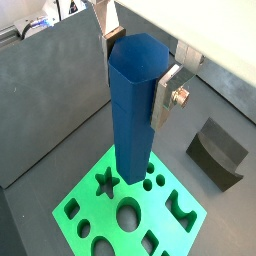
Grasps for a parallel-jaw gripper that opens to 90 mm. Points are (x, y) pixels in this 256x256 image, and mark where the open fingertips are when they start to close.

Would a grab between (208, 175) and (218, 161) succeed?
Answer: Yes

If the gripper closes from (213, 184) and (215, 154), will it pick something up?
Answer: Yes

